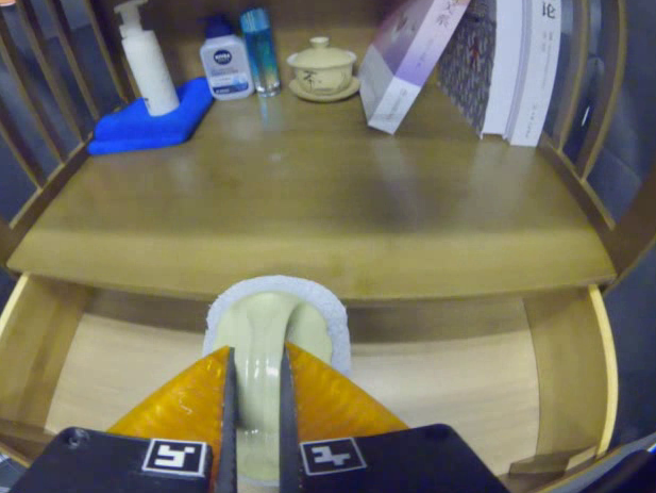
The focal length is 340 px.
In this picture, how far from the camera is the leaning book at x=423, y=37?
Answer:
23.7 cm
In this image, which is closer: the countertop at x=310, y=218 or the blue cloth at x=147, y=124?
Answer:
the countertop
Please report the distance between the lens and the open drawer at x=23, y=356.
Answer:
20.5 cm
Range to the slim blue bottle at x=259, y=50?
Answer:
34.9 cm
Determine whether the pale green brush at x=263, y=346 is positioned at a distance of less than 6 cm from the camera.
Answer:
no
How far is the white pump bottle at x=148, y=62 from me, looking through this camera?
Answer:
30.5 cm
Can you tell me whether the surface at x=363, y=360 or the surface at x=366, y=126 is closer to the camera?
Answer:
the surface at x=363, y=360
